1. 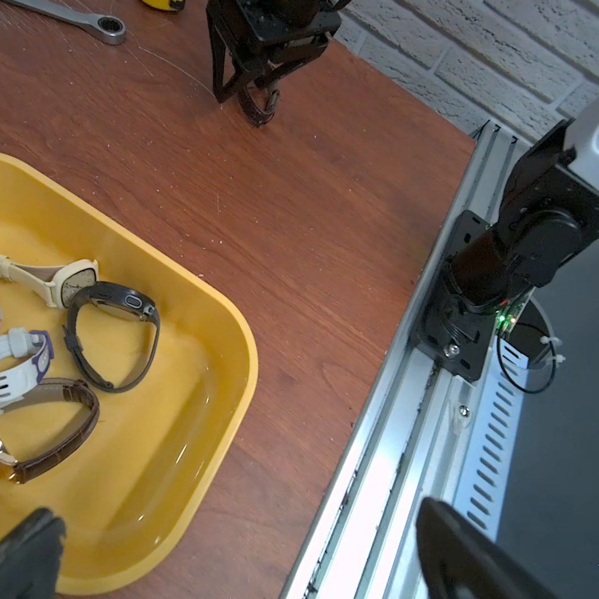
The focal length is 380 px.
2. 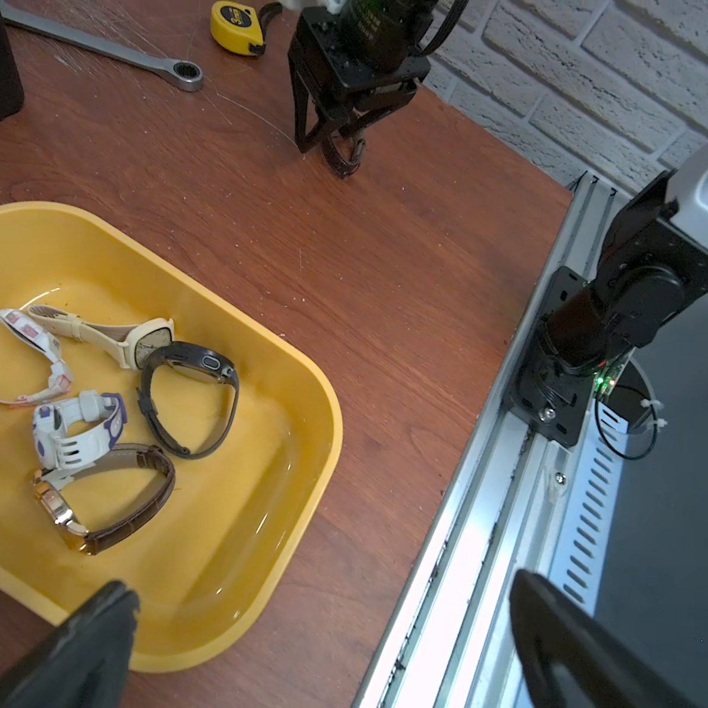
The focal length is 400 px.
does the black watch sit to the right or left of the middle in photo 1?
left
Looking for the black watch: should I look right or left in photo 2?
left
